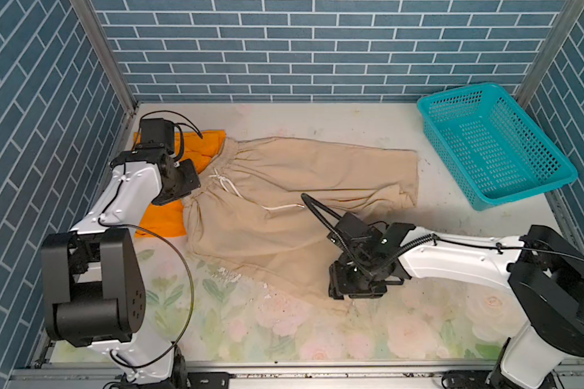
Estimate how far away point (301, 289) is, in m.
0.879
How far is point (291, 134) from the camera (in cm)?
117.1
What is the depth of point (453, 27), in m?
1.090
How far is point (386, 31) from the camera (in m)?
1.093
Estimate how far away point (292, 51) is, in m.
1.144
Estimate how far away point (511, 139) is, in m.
1.121
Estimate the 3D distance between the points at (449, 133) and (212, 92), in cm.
71.9
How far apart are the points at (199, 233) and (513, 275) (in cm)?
62.3
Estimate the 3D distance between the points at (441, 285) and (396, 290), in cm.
9.8
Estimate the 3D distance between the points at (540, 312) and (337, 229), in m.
0.328
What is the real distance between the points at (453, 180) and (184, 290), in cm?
71.1
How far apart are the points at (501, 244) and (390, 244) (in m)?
0.173
